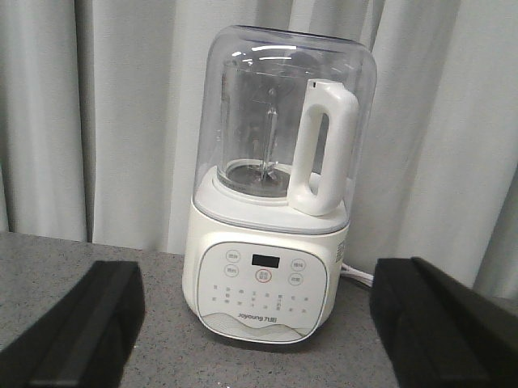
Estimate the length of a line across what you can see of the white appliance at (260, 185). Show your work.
Actual size ≈ 20.6 cm
Edge pixels: (196, 177), (351, 197)
Size in pixels = √((351 - 196)² + (197 - 177)²) = 156 px
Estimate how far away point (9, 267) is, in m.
0.588
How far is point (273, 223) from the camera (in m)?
0.443
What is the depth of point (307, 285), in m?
0.454
